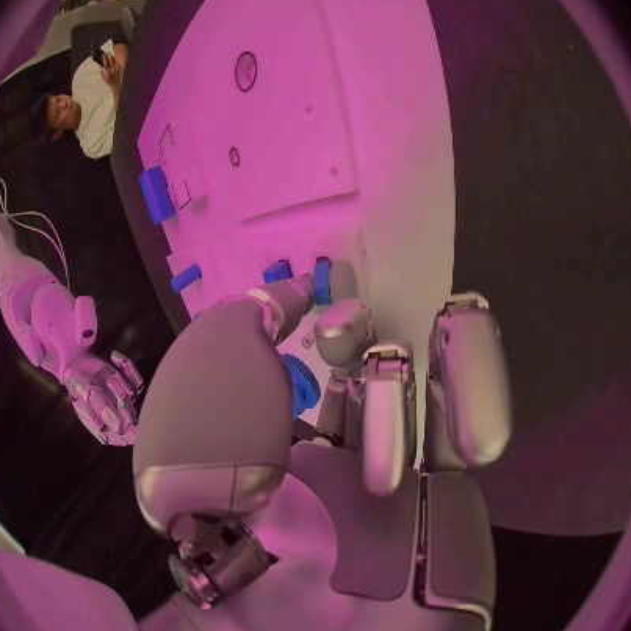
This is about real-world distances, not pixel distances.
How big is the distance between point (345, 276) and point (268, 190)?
72 millimetres

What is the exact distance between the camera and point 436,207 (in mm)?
92

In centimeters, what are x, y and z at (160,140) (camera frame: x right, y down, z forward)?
(-17.0, -15.9, 16.7)

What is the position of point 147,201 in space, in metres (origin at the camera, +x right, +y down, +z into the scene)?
(-0.219, -0.123, 0.212)

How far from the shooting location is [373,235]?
118 millimetres

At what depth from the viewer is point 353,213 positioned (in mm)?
119

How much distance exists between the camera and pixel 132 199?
0.352 meters

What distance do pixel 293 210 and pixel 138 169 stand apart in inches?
14.48

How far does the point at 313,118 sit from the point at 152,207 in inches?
9.52

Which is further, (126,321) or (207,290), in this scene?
(126,321)

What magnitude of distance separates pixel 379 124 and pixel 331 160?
3.1 centimetres

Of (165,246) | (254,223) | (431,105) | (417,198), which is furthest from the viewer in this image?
(165,246)

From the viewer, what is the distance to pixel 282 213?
0.485 feet

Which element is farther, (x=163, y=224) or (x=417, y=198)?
(x=163, y=224)

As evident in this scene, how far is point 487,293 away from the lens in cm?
9.4

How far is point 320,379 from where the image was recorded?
221mm

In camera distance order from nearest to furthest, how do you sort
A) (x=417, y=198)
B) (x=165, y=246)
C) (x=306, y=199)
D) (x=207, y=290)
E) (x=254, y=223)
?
(x=417, y=198)
(x=306, y=199)
(x=254, y=223)
(x=207, y=290)
(x=165, y=246)

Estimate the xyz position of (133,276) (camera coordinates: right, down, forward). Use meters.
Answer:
(-0.717, -0.130, 0.651)

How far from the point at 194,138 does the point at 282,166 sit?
114 millimetres

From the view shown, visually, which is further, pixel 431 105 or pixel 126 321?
pixel 126 321

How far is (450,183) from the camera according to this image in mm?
83

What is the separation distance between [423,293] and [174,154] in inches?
9.61

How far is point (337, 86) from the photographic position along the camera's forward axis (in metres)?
0.086
